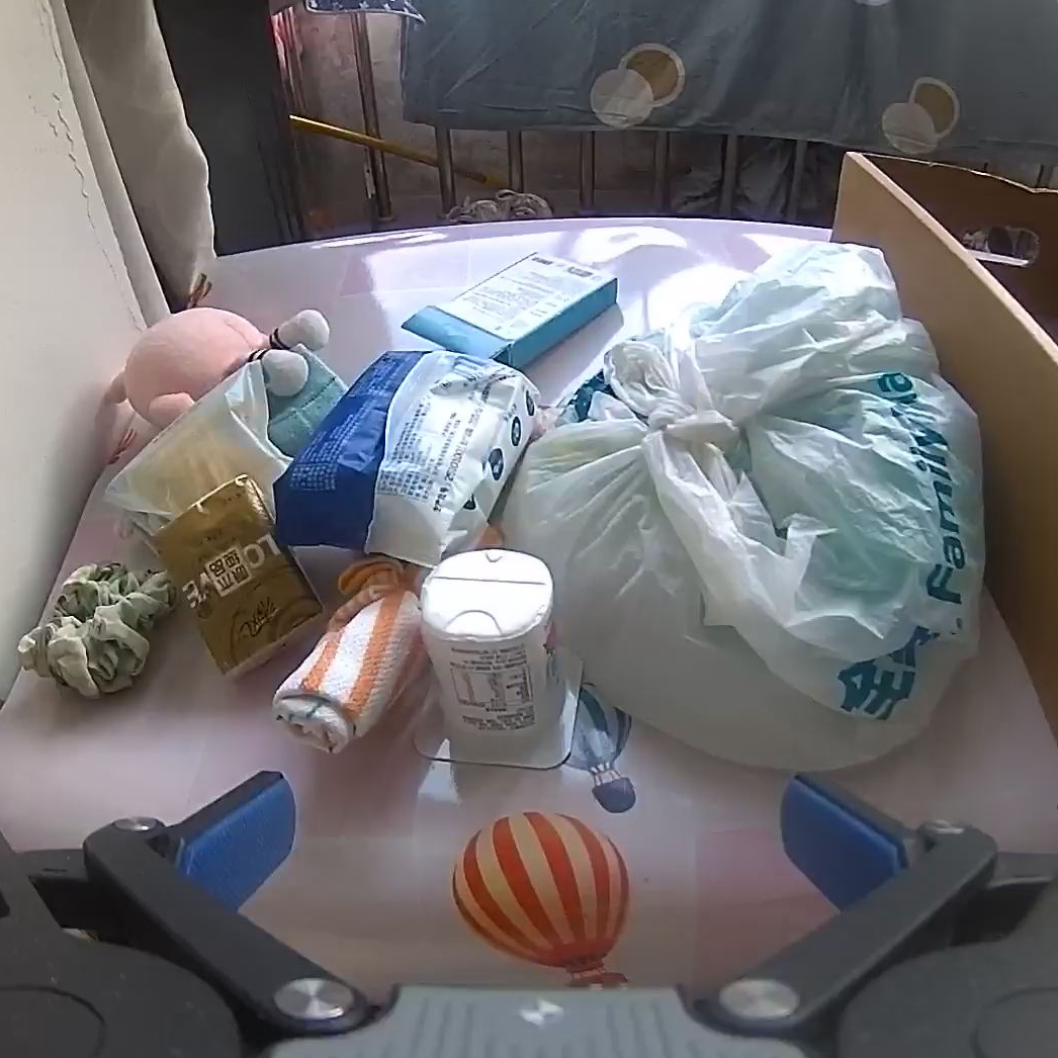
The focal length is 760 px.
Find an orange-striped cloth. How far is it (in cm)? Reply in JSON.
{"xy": [370, 649], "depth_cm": 25.1}
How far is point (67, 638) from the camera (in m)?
0.281
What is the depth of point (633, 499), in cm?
27.4
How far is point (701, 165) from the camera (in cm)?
139.0
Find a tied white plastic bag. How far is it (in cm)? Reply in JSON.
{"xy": [759, 527], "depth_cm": 25.6}
